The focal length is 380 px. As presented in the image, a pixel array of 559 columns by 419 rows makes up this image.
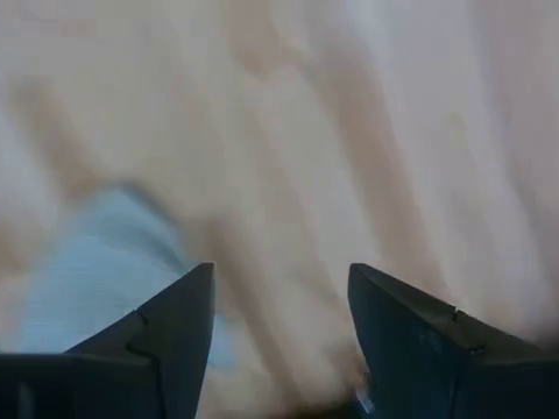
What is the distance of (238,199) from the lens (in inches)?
11.66

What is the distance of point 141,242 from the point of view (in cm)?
30.4

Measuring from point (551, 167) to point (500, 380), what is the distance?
300 mm

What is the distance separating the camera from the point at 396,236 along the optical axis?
308 mm

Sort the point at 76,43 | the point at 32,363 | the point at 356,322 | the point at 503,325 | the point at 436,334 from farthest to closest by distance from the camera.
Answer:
1. the point at 503,325
2. the point at 76,43
3. the point at 356,322
4. the point at 436,334
5. the point at 32,363

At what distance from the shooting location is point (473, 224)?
1.007 feet

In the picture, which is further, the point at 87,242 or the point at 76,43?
the point at 87,242

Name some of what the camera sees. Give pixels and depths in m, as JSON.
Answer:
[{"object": "pale blue cloth", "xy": [99, 285], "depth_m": 0.315}]

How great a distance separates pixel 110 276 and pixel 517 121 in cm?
33.9

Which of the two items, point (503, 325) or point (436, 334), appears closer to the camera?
point (436, 334)

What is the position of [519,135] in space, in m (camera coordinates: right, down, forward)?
(0.173, -0.053, 0.288)

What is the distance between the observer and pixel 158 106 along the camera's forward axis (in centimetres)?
27.4

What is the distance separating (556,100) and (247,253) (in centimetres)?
24.8

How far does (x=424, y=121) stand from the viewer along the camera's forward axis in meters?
0.28

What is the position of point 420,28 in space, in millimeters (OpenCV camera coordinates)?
(95, -123, 265)

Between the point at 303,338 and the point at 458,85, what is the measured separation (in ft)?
0.76

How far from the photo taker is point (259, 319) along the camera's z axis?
328 millimetres

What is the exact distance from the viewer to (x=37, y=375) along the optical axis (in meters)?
0.03
